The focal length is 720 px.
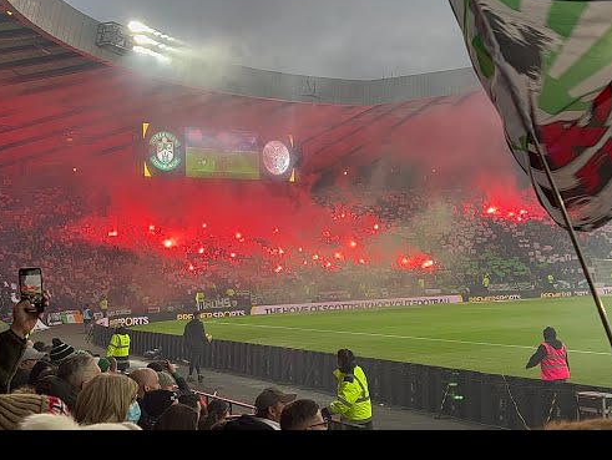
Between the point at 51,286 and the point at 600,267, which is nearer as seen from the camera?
the point at 51,286

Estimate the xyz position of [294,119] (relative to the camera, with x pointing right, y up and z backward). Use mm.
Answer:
(-623, 6152, -39779)

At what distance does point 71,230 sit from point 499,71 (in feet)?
119

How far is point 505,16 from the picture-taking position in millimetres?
3604

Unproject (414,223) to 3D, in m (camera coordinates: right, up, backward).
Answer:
(7.24, 0.42, -48.29)

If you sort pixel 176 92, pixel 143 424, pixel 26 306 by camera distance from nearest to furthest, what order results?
pixel 26 306 < pixel 143 424 < pixel 176 92

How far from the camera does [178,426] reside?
415 centimetres

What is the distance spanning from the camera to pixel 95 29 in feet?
84.7

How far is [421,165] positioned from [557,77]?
148 ft

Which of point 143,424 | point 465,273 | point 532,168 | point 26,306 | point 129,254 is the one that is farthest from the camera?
point 465,273

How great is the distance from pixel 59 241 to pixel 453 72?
22.6m

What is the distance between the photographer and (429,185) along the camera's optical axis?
4926 centimetres

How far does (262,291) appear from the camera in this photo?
132 ft

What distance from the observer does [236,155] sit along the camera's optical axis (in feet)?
125

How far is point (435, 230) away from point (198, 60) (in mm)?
22167

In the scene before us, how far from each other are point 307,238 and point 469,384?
1393 inches

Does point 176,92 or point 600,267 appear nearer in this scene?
point 176,92

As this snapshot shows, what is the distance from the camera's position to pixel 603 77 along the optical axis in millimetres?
3974

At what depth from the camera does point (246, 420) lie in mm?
4209

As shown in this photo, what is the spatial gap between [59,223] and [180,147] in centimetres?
755

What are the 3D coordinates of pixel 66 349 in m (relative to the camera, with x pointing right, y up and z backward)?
(-2.75, -1.37, -8.28)

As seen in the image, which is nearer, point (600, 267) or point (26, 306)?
point (26, 306)

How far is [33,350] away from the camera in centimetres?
1370
